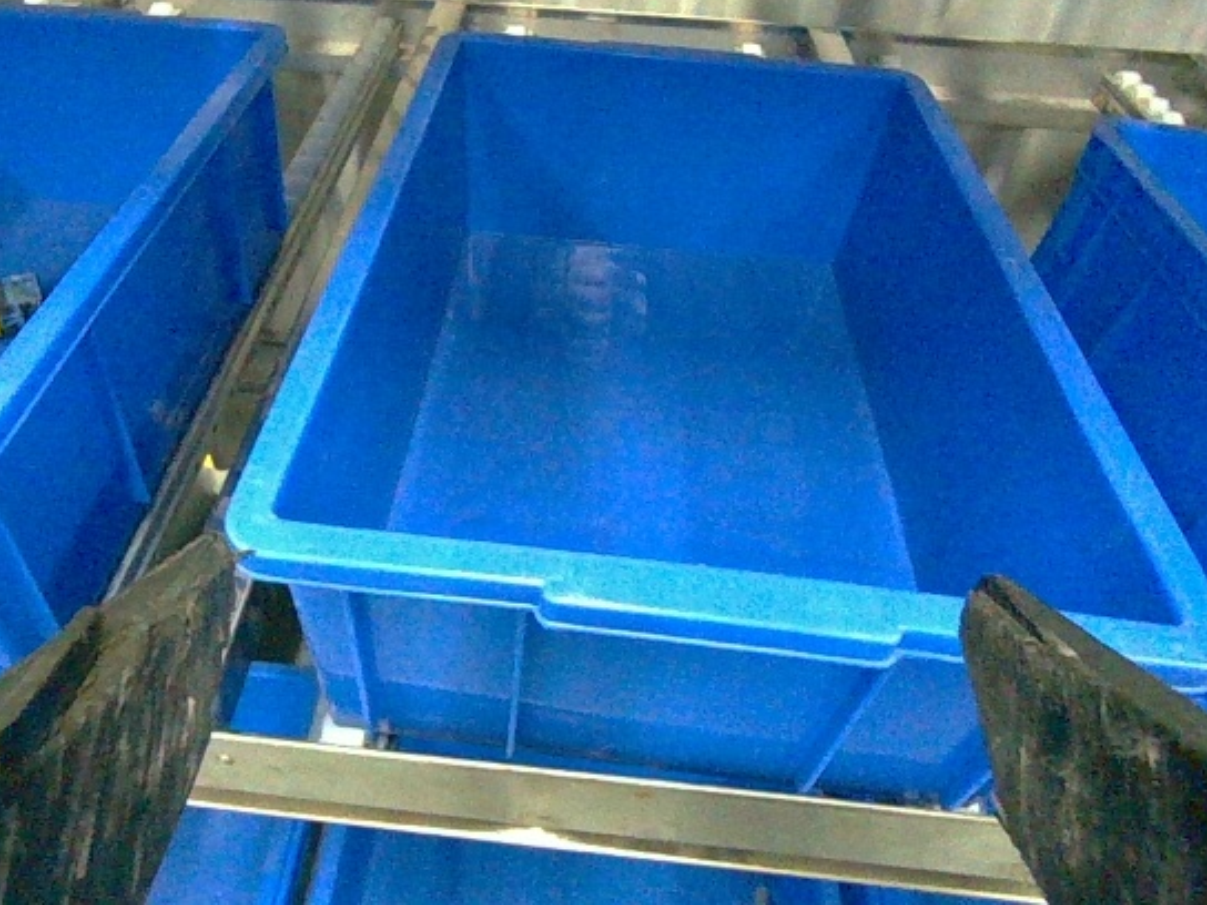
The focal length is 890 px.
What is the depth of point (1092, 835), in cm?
8.1
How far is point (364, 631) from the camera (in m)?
0.370
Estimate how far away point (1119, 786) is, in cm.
7.8
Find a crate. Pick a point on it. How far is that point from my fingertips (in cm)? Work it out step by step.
Where the fingertips would meet: at (590, 569), depth ≈ 10.2 cm
Crate: at (688, 373), depth ≈ 65.9 cm
Ahead = object depth - fingertip depth = 65.9 - 10.2 = 55.7 cm
Right of the fingertips ≈ 12.2 cm
Down from the fingertips ≈ -2.8 cm
Straight-line distance = sqrt(ahead^2 + right^2 + down^2) = sqrt(55.7^2 + 12.2^2 + (-2.8)^2) = 57.1 cm
